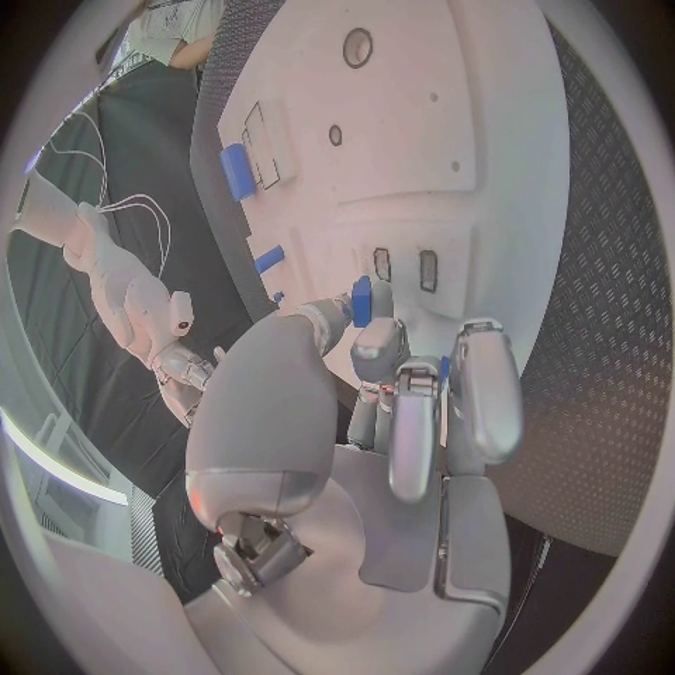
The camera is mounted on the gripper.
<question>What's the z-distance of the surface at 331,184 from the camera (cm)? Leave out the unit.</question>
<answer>13.3</answer>
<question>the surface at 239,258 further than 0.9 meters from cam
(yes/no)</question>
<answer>No</answer>
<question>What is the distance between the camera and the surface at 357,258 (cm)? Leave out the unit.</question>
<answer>15.6</answer>
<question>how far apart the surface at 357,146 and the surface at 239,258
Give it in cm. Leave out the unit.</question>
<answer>42.7</answer>
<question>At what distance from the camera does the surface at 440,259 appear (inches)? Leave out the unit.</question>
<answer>4.1</answer>
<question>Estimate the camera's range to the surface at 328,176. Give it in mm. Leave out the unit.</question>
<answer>131</answer>
